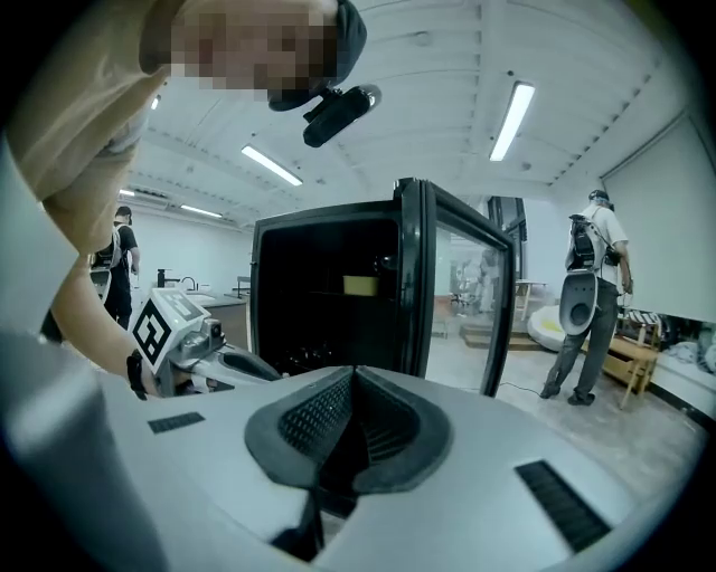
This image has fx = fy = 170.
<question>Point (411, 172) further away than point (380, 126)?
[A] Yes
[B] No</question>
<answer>[A]</answer>
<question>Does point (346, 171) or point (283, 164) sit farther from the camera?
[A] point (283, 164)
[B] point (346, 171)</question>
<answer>[B]</answer>
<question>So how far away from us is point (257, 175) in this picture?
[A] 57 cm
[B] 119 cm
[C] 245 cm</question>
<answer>[C]</answer>
